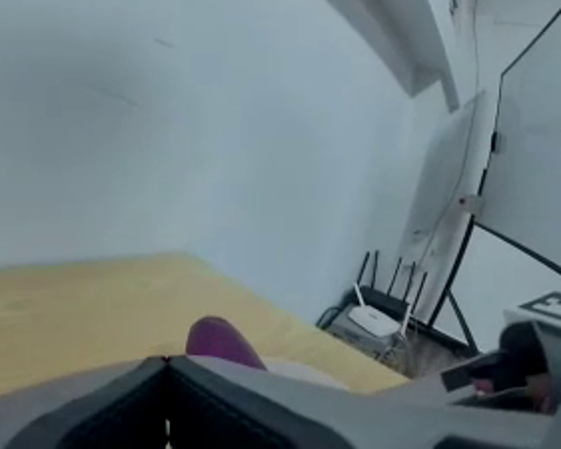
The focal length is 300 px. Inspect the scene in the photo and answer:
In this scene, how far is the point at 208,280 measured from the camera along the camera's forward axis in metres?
0.416

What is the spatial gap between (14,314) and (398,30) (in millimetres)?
1312

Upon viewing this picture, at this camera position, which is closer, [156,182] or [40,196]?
[40,196]

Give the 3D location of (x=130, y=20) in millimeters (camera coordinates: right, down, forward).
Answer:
(-164, -256, 294)

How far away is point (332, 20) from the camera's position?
0.664 m

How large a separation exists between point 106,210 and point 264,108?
34.6 cm

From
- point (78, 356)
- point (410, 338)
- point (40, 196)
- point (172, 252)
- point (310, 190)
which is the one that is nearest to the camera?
point (78, 356)

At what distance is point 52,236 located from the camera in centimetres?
29.9

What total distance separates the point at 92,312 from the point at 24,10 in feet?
1.095

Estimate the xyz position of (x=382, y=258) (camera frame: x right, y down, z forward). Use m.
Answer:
(0.487, 0.159, 1.517)

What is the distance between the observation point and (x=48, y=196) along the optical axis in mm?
279

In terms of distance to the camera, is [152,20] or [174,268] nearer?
[152,20]

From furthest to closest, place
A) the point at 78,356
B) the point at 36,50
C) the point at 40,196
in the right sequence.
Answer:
1. the point at 40,196
2. the point at 36,50
3. the point at 78,356

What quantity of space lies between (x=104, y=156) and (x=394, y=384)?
422 millimetres

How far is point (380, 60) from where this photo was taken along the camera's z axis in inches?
37.64

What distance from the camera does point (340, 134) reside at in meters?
0.848

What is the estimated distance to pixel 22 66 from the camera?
0.209m

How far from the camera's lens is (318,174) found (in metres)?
0.810

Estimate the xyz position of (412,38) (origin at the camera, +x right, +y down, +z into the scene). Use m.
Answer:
(0.525, -0.652, 1.051)

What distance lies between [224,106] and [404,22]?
2.793 feet

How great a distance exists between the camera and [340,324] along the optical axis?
4.007 ft

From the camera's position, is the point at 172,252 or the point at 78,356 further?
the point at 172,252

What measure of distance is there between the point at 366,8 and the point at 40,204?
3.138 ft
